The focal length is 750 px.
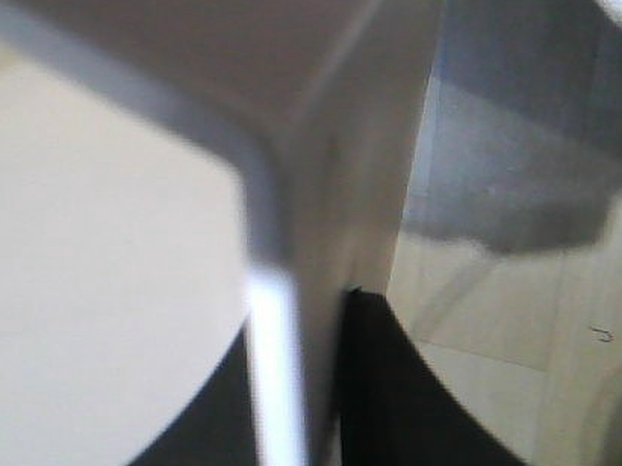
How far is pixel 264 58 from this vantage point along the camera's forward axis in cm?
7.4

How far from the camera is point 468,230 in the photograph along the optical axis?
613 millimetres

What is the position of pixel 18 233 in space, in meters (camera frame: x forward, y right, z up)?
(0.281, -0.108, 0.000)

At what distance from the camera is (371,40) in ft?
0.34

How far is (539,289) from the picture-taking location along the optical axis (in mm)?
618

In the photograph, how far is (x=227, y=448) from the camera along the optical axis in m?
0.08

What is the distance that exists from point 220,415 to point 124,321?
0.18 metres

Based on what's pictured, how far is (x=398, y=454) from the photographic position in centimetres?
7.6

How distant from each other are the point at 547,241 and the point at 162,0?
566 millimetres

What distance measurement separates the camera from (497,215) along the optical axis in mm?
607

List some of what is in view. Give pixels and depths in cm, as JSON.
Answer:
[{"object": "rim wall", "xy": [282, 398], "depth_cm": 9.2}]

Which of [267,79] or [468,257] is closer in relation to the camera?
[267,79]

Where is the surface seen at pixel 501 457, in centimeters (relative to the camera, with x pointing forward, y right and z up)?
(7.5, 1.8, -2.1)

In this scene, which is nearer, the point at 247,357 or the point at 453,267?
the point at 247,357

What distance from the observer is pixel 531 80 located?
54.7 cm

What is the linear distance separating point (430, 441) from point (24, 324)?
212 millimetres

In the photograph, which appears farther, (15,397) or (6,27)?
(15,397)
